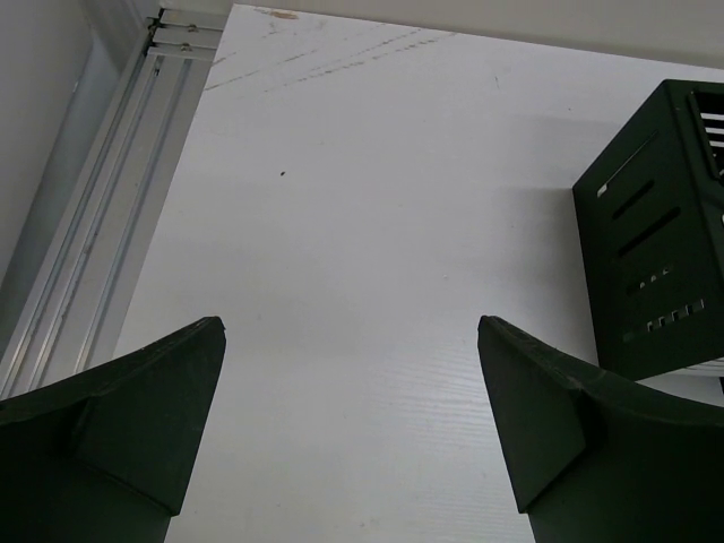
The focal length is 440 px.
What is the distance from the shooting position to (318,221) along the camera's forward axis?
1.255 ft

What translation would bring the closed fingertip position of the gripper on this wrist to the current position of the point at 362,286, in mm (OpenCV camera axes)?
(4, -9, 212)

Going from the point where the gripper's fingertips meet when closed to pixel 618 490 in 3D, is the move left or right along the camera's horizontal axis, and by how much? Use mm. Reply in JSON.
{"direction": "right", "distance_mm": 45}

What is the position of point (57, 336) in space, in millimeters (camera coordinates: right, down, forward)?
(-246, 47, 349)

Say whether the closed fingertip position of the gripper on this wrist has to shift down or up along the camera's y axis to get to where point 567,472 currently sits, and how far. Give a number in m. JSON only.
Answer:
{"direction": "down", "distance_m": 0.021}

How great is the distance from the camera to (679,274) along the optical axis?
0.268 m

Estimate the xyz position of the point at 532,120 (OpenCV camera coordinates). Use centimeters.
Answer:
(16.8, -15.8, 44.3)

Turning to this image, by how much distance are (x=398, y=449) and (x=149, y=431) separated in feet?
0.799

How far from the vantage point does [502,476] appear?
0.311 metres

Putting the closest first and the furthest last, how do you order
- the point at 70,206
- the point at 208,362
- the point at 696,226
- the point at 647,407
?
the point at 647,407, the point at 208,362, the point at 696,226, the point at 70,206

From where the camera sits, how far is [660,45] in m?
0.480

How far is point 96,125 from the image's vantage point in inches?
19.12

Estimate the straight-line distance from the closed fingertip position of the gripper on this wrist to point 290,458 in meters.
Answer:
0.198

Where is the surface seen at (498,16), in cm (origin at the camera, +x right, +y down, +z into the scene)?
(14.2, -27.8, 46.7)

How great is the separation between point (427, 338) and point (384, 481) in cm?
10.8

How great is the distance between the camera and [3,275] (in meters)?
0.400

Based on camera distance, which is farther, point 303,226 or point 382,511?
point 303,226

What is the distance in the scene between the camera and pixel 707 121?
313 mm

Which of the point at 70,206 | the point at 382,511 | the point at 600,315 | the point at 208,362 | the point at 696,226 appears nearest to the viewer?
the point at 208,362

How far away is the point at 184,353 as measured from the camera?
0.386 feet

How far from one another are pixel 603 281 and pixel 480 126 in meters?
0.191

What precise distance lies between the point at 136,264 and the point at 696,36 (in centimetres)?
60.8

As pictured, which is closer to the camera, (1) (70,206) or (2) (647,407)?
(2) (647,407)

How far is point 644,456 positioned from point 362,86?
0.445 metres

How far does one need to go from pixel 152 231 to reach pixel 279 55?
22.5cm

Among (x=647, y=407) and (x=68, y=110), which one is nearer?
(x=647, y=407)

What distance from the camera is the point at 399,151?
41.7 centimetres
